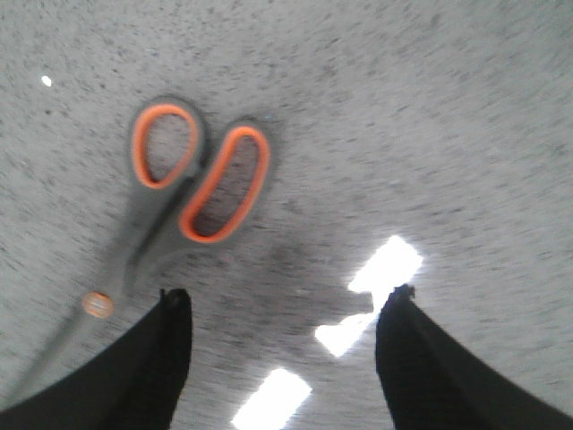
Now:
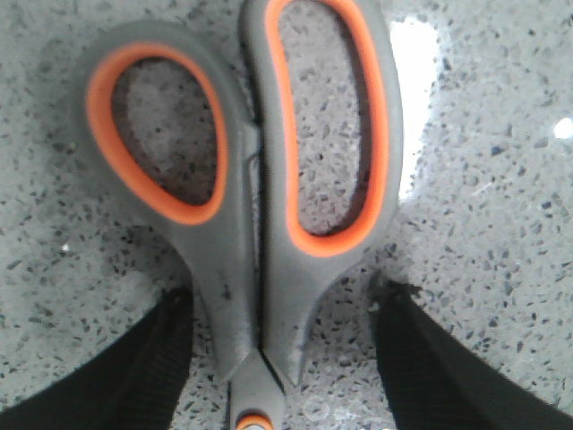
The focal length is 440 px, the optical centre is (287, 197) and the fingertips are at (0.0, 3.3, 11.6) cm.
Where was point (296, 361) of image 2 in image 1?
[141, 278]
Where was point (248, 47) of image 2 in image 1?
[218, 138]
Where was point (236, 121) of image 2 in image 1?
[193, 159]
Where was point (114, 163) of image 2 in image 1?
[133, 142]
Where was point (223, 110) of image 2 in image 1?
[191, 151]
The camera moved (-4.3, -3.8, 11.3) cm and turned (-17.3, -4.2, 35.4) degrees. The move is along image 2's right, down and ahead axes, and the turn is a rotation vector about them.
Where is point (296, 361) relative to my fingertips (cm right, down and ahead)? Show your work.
In image 1: (141, 278)
Lens distortion: small
Corrected for the turn = (141, 278) rotated by (17.3, 4.2, -35.4) degrees = (210, 209)
Shift in y = 209 - 361 = -152 px
Pixels from centre = 209 - 197 = 12 px
Depth = (focal length · move down - pixels from centre · move ahead) / shift = (440 · (-3.8) - 12 · 11.3) / (-152) = (-1672 - 135.6) / (-152) = -1807.6 / (-152) = 11.9 cm
Right of the camera = (x - centre x) · depth / focal length = (296 - 287) · 11.9 / 440 = 0.2 cm
Down from the camera = (y - centre y) · depth / focal length = (361 - 197) · 11.9 / 440 = 4.4 cm
Offset = (right, down, depth) - fingertips = (0.2, 4.4, 11.9) - (0.0, 3.3, 11.6) = (0.2, 1.1, 0.3) cm
Between the fingers? maybe
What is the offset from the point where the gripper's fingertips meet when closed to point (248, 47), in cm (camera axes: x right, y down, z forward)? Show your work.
In image 1: (218, 138)
Lens distortion: small
Corrected for the turn = (218, 138) rotated by (17.3, 4.2, -35.4) degrees = (181, 50)
Shift in x = 181 - 248 = -67 px
Pixels from centre = 181 - 287 = -106 px
Depth = (focal length · move right - pixels from centre · move ahead) / shift = (440 · (-4.3) - (-106) · 11.3) / (-67) = (-1892 - (-1197.8)) / (-67) = -694.2 / (-67) = 10.4 cm
Right of the camera = (x - centre x) · depth / focal length = (248 - 287) · 10.4 / 440 = -0.9 cm
Down from the camera = (y - centre y) · depth / focal length = (47 - 197) · 10.4 / 440 = -3.5 cm
Offset = (right, down, depth) - fingertips = (-0.9, -3.5, 10.4) - (0.0, 3.3, 11.6) = (-0.9, -6.8, -1.2) cm
Between the fingers? no
